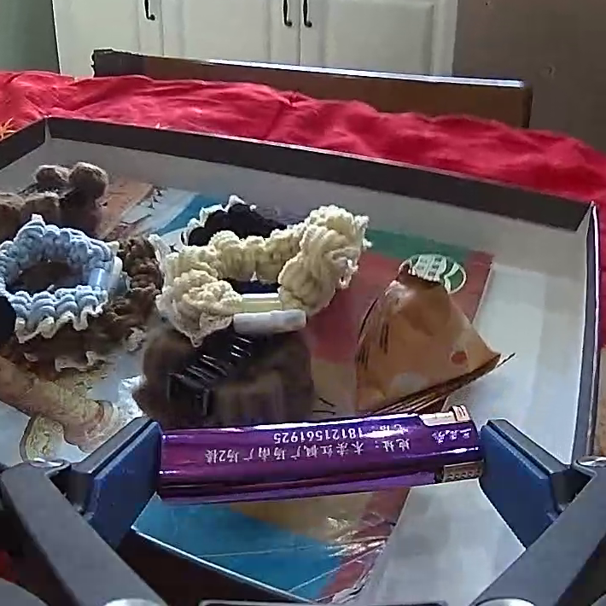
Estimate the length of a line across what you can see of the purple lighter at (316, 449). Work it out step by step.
Real size ≈ 1.6 cm
Edges: (314, 424), (321, 494)
Size in the image = √((321 − 314)² + (494 − 424)²) = 70 px
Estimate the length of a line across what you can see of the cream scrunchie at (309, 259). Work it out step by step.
Real size ≈ 6.8 cm
Edges: (157, 300), (363, 250)
Size in the image = √((363 − 157)² + (300 − 250)²) = 212 px
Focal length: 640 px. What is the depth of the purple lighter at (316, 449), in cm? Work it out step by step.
Depth = focal length × real size / size in the image = 640 × 1.6 / 70 = 14.6 cm
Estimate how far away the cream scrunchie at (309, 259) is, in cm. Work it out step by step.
Depth = focal length × real size / size in the image = 640 × 6.8 / 212 = 20.5 cm
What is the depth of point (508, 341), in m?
0.238
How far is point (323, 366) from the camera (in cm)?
21.7
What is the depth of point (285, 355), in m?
0.190
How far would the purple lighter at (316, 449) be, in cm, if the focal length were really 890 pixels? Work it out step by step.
Depth = focal length × real size / size in the image = 890 × 1.6 / 70 = 20.3 cm
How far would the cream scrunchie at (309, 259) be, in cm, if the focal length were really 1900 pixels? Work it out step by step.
Depth = focal length × real size / size in the image = 1900 × 6.8 / 212 = 60.9 cm
